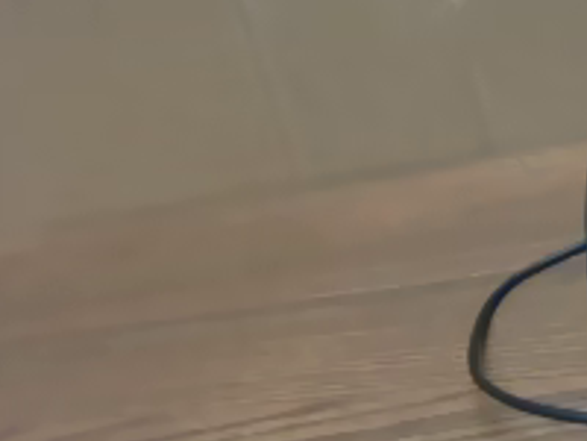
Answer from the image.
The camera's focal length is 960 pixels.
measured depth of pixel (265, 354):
517 millimeters
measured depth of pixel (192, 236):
700 millimeters
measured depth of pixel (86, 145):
773 millimeters
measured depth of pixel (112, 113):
750 millimeters
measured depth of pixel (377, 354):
476 millimeters
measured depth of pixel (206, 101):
715 millimeters
